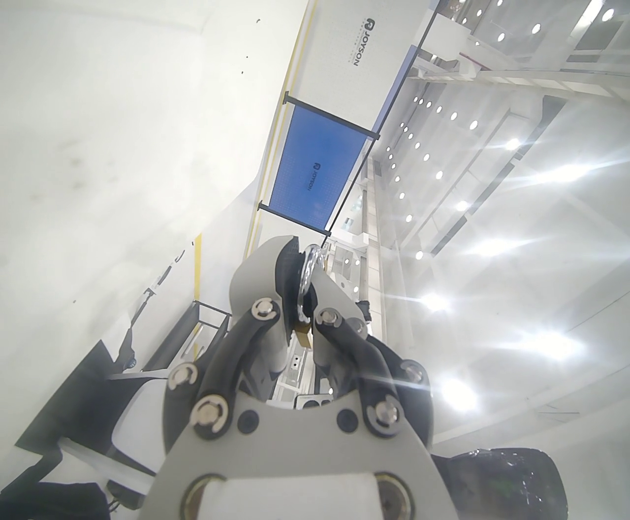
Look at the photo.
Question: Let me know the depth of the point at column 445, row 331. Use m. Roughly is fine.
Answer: ~4.9 metres

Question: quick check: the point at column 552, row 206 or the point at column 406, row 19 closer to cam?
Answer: the point at column 406, row 19

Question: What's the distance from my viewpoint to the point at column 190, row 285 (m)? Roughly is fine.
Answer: ~2.1 metres

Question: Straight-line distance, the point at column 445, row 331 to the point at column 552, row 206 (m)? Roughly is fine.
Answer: ~3.0 metres

